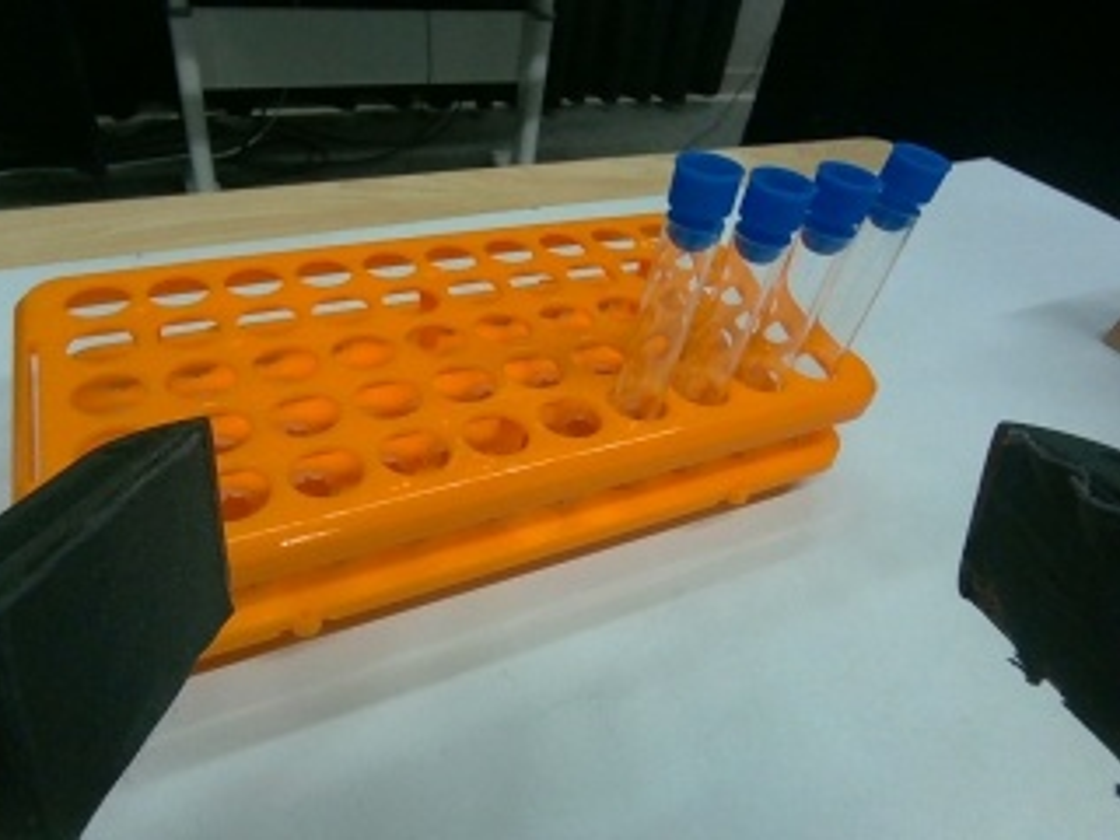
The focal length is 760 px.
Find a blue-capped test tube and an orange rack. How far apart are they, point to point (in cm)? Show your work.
Blue-capped test tube: pixel (708, 173), depth ≈ 17.4 cm
Orange rack: pixel (393, 369), depth ≈ 21.8 cm
Gap across the image ≈ 9.0 cm
Depth gap = 21.8 − 17.4 = 4.4 cm
Straight-line distance = √(gap across the image² + depth gap²) = √(9.0² + 4.4²) = 10.0 cm
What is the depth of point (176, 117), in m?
1.961
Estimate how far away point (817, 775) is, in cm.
19.2
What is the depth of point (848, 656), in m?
0.221
